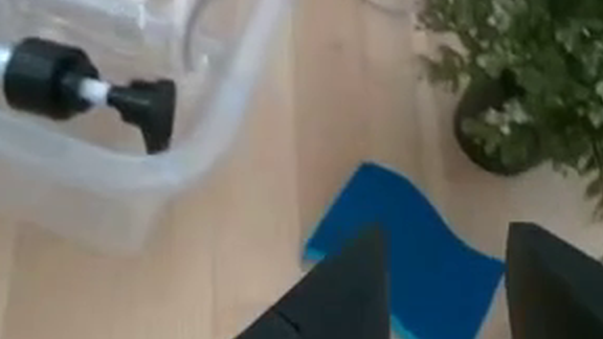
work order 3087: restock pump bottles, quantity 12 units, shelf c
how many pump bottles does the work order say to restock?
the work order says to restock 12 units.
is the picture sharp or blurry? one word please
blurry
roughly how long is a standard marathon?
about 42 kilometres
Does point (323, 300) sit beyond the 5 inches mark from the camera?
Nope
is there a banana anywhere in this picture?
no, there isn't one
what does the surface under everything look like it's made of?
light wood
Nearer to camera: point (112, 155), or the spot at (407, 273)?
Point (112, 155)
